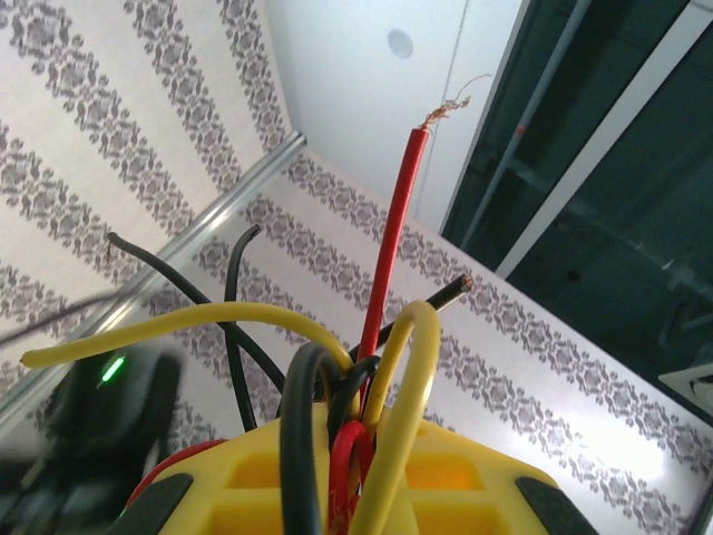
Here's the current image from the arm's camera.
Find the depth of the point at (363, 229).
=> 91.4 centimetres
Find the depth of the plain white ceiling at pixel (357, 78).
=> 224.7 centimetres
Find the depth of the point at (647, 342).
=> 301.2 centimetres
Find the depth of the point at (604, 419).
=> 76.8 centimetres
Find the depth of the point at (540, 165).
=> 266.8 centimetres
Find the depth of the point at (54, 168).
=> 59.0 centimetres
